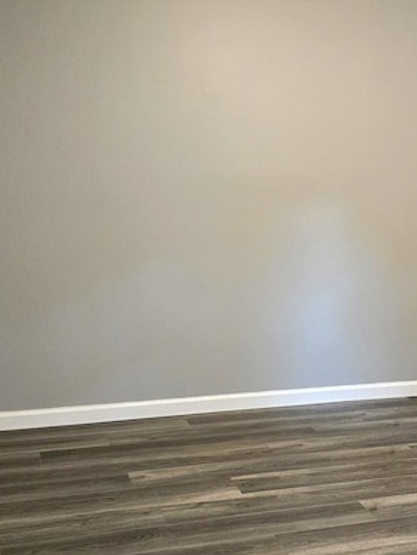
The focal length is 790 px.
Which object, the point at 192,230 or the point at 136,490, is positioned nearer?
the point at 136,490

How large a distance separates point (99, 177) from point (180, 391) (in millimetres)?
1250

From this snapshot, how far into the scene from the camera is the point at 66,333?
4.24 m

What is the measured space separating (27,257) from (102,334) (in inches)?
21.9

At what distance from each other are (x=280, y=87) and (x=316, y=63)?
251mm

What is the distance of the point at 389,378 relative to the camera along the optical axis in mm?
4735

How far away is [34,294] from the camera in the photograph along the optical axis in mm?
4191

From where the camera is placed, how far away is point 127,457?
150 inches

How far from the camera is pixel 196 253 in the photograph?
4.36 m

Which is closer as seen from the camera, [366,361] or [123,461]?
[123,461]

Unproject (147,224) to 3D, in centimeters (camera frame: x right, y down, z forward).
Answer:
(-32, -28, 428)

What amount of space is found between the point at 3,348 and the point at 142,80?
5.14ft

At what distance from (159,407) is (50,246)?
1056 millimetres

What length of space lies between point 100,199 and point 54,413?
1157 mm

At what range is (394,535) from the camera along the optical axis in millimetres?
2928

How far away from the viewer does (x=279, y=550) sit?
284 cm

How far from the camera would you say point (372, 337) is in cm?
466

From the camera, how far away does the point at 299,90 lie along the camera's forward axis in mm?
4392

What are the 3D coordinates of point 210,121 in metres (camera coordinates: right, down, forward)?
(0.02, -0.84, 4.30)

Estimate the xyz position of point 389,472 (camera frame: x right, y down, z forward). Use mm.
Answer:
(828, 896, 3557)

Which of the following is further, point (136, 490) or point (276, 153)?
point (276, 153)
